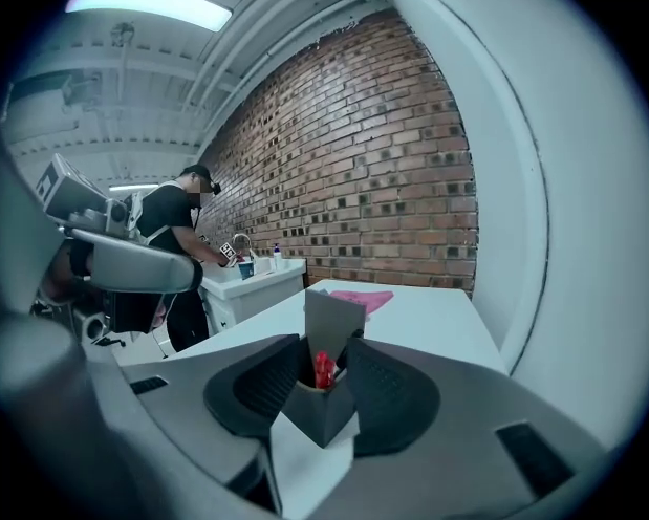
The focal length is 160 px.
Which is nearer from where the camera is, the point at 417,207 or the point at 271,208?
the point at 417,207

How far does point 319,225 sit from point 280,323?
0.577 m

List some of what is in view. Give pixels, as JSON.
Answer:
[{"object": "red pen", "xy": [323, 370]}]

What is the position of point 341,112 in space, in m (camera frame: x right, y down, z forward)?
(0.082, -0.763, 0.644)

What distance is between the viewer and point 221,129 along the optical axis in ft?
4.678

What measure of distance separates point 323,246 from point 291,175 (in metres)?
0.490

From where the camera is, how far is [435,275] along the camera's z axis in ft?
1.848

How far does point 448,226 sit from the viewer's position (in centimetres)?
50.8

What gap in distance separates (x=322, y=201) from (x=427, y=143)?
1.828 ft

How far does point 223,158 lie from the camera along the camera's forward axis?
4.666 feet

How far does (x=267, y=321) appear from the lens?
416mm

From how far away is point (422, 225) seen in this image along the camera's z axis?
56.5 centimetres

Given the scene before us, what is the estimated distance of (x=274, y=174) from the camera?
0.990 m

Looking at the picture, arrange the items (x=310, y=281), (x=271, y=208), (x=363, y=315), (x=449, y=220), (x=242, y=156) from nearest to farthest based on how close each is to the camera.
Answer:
(x=363, y=315) → (x=449, y=220) → (x=310, y=281) → (x=271, y=208) → (x=242, y=156)

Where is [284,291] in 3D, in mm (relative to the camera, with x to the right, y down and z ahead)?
(-216, 173, 837)

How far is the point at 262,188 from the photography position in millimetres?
1082

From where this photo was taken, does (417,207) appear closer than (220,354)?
No

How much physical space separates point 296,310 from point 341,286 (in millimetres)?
243
